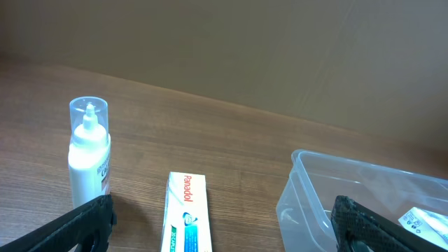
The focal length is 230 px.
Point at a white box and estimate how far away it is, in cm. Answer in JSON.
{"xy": [185, 234], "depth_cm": 23.7}
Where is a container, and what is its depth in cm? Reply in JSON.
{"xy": [389, 190], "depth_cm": 32.9}
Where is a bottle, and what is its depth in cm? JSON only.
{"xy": [89, 149], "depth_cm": 19.8}
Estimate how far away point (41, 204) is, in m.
0.253
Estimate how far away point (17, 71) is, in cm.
48.5
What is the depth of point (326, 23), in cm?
51.9
